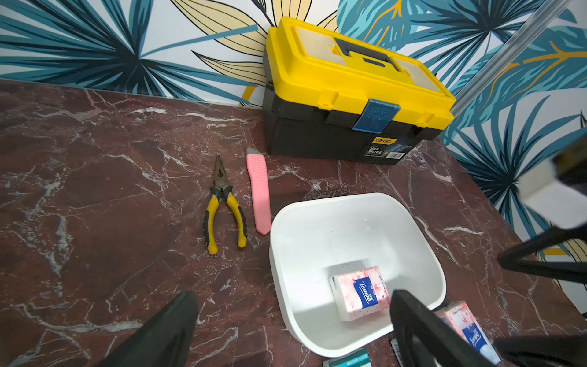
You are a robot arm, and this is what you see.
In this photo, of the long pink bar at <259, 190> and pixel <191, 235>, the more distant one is the long pink bar at <259, 190>.
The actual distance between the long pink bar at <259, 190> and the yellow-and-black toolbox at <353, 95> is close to 20 cm.
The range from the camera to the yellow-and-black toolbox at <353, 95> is 32 cm.
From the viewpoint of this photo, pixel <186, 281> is 25 cm away.
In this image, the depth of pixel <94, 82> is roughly 38 cm.
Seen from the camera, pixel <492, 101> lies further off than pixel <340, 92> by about 31 cm.
